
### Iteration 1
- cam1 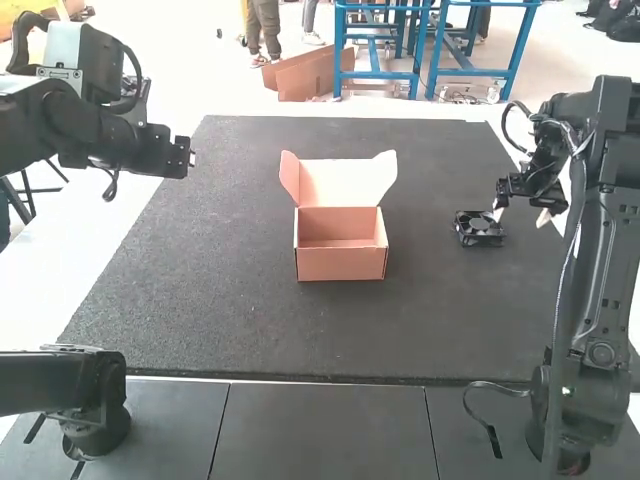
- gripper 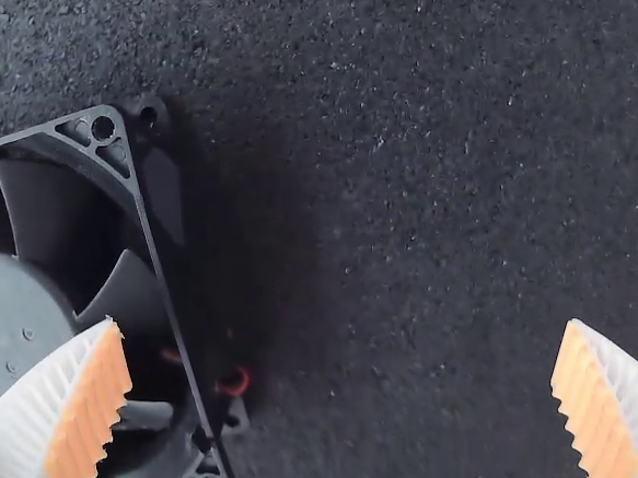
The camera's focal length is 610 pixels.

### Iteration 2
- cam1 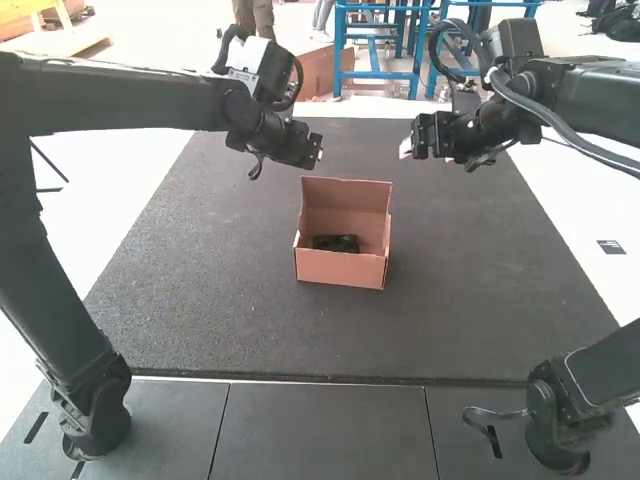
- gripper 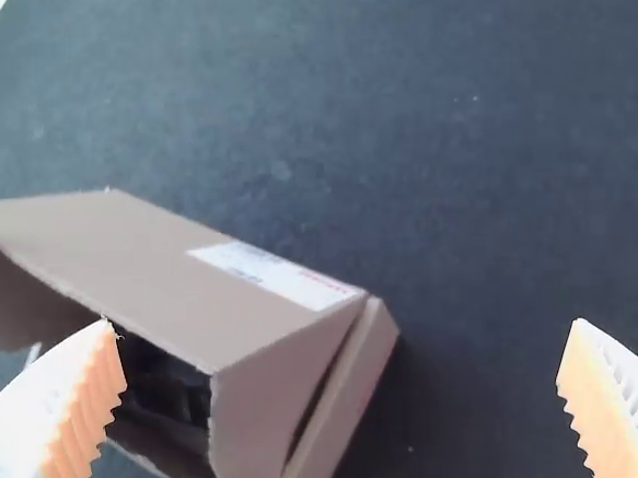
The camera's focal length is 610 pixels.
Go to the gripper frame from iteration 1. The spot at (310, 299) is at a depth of 15 cm.
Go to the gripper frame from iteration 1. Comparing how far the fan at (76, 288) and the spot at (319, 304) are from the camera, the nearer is the fan at (76, 288).
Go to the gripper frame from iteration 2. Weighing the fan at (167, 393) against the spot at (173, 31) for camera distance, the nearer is the fan at (167, 393).
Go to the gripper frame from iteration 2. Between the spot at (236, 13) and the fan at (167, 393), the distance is 32 cm.
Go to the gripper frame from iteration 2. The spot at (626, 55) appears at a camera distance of 39 cm.
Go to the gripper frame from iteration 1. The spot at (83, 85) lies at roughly 14 cm from the camera.
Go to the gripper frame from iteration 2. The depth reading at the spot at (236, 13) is 48 cm.
